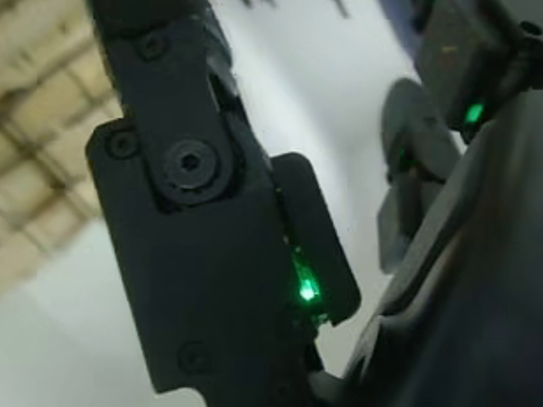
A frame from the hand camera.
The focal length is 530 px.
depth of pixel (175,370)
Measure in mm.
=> The camera is 73 millimetres from pixel (175,370).
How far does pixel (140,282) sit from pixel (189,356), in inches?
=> I'd say 0.5 inches.
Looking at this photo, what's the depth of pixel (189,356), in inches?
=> Around 2.9 inches.
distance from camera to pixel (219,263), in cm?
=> I'd say 7.4 centimetres.
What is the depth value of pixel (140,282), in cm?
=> The camera is 7.5 centimetres from pixel (140,282).
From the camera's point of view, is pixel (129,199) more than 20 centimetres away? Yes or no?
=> no
